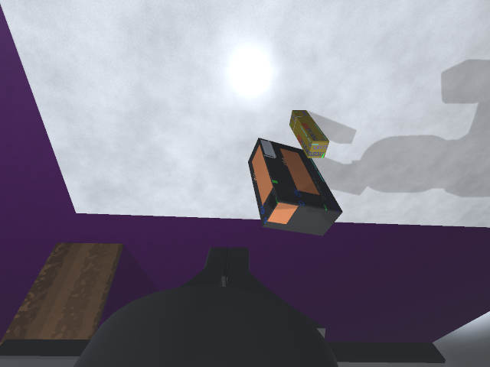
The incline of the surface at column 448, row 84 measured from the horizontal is 0°.
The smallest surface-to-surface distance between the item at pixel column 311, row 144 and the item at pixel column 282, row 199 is 2.3 cm.
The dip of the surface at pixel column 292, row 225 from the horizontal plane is 0°.
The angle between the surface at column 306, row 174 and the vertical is 0°.
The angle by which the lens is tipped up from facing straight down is 41°.
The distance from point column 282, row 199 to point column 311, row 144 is 5.1 cm.
